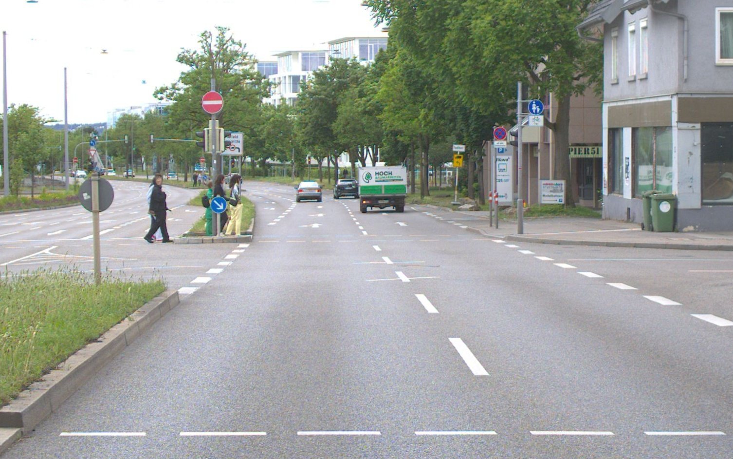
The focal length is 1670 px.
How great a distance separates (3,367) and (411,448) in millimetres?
2833

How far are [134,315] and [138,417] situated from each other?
5217 millimetres

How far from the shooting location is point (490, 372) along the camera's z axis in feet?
43.8

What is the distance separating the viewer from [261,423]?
10.7 metres

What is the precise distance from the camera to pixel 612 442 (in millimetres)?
10060

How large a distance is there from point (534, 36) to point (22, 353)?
48.3 meters

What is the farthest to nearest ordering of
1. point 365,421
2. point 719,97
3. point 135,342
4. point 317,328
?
1. point 719,97
2. point 317,328
3. point 135,342
4. point 365,421

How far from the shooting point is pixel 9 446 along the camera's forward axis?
9.38m

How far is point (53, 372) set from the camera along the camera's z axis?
1140 cm

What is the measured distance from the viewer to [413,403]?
11551 millimetres

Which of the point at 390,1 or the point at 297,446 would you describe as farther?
the point at 390,1

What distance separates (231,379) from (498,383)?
6.65ft

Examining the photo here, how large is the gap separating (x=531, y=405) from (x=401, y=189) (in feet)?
215

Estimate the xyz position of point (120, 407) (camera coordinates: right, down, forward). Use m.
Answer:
(-1.65, 1.18, 11.21)

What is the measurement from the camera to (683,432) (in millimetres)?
10415

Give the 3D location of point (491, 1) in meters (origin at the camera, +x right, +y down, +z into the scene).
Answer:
(4.48, -8.12, 59.70)

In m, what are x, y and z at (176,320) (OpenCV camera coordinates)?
(-1.99, 0.95, 17.51)

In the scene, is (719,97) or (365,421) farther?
(719,97)

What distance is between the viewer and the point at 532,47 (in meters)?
58.5

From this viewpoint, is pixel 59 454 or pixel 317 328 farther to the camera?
pixel 317 328

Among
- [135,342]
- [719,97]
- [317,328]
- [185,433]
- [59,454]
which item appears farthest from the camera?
[719,97]

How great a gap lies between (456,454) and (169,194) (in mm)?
34535

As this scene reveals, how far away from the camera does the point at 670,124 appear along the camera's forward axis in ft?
152
